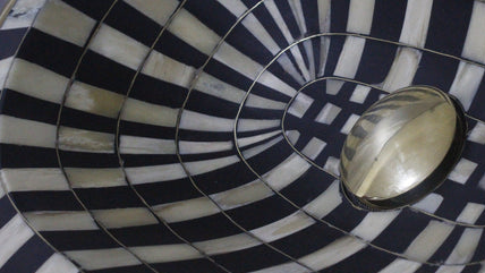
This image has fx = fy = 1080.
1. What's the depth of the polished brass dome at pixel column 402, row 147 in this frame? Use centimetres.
47.0 centimeters
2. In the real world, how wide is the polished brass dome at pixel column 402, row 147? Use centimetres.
6.3 centimeters
